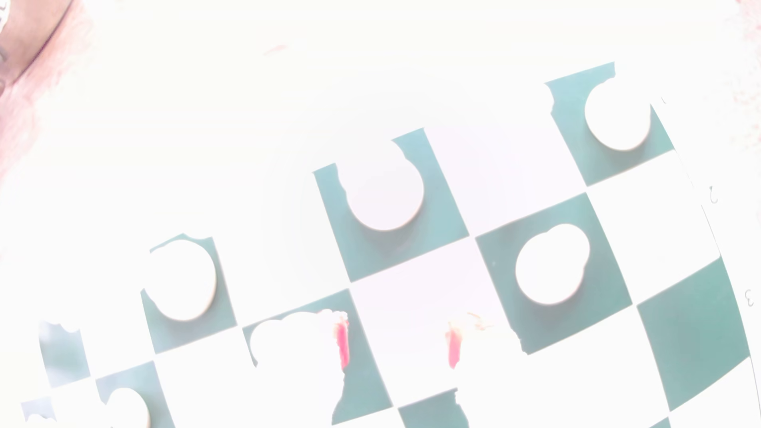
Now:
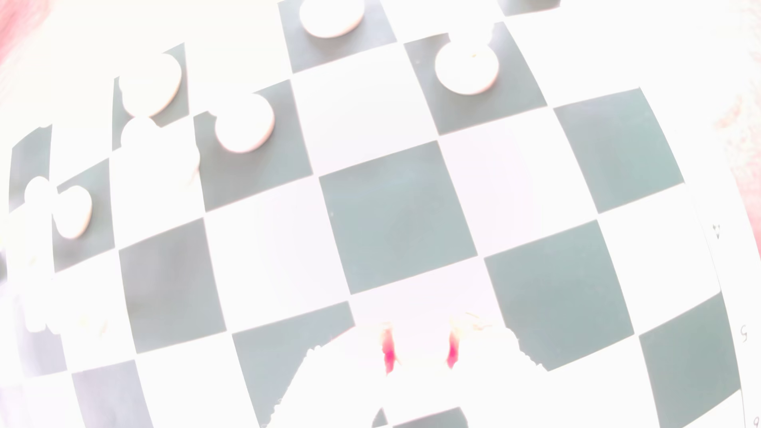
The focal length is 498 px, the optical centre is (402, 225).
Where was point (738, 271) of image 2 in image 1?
out of view
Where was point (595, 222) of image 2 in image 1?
[666, 420]
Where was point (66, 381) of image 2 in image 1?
out of view
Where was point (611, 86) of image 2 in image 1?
[694, 264]
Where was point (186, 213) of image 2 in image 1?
out of view
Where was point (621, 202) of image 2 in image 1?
[691, 394]
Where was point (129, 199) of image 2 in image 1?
[191, 412]
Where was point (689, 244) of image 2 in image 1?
[743, 414]
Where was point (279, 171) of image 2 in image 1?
[354, 402]
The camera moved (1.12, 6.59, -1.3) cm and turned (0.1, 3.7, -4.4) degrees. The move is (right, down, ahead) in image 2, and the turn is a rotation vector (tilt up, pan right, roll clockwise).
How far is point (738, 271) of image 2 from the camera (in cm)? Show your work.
Same point in image 1: out of view, so can't triangulate
Depth by eye: about 12.8 cm
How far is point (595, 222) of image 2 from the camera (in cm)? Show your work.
Same point in image 1: (666, 420)
Lens distortion: too large to triangulate
Depth by eye: about 13.5 cm
